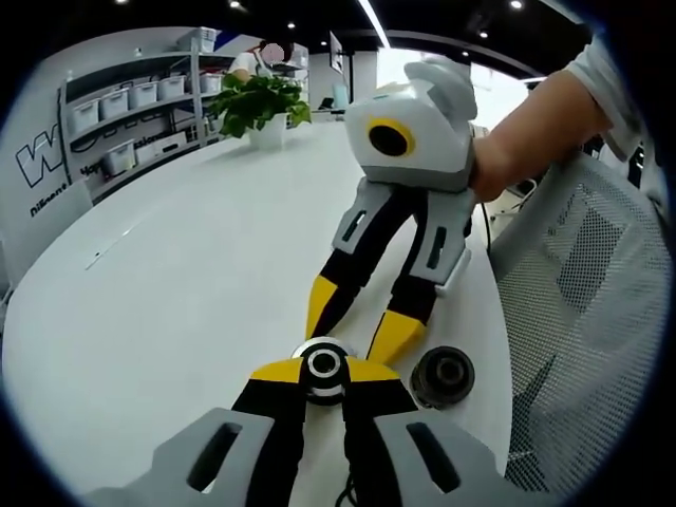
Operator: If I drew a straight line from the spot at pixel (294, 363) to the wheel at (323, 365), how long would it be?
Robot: 3.4 centimetres.
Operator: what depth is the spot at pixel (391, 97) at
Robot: 9.2 centimetres.
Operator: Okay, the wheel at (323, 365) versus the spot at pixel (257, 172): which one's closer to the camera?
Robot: The wheel at (323, 365).
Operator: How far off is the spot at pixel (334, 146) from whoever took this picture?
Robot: 68.8 centimetres.
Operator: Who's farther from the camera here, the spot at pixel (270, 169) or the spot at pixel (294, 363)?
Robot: The spot at pixel (270, 169).
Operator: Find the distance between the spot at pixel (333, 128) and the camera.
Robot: 116.1 centimetres.
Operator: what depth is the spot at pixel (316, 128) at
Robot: 116.9 centimetres.
